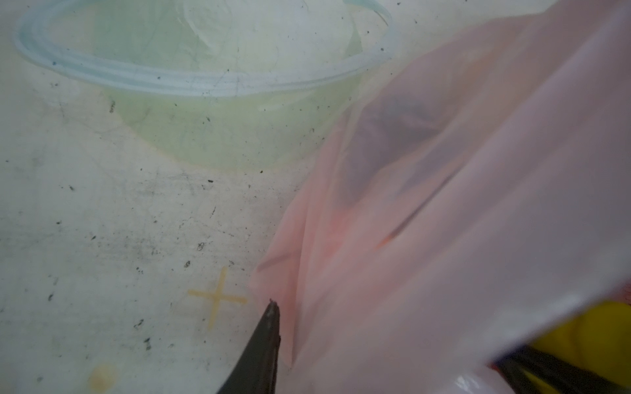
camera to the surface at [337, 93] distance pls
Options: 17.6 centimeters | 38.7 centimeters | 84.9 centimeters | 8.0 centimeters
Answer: 17.6 centimeters
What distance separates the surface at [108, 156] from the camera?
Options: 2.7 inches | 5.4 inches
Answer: 5.4 inches
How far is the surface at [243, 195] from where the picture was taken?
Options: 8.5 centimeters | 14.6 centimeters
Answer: 14.6 centimeters
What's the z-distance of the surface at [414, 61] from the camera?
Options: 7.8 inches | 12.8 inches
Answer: 7.8 inches
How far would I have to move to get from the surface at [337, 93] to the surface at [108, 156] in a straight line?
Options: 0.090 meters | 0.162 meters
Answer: 0.162 meters
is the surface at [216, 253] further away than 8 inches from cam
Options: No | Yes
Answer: No
